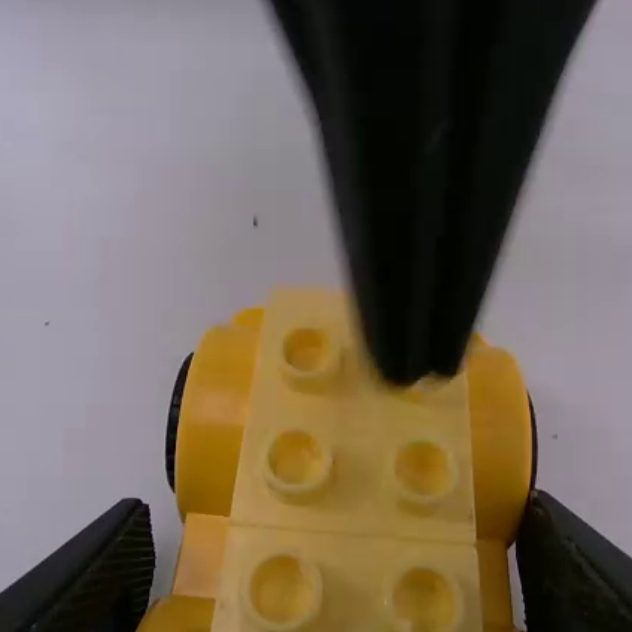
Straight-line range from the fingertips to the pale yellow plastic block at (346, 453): 1.0 in.
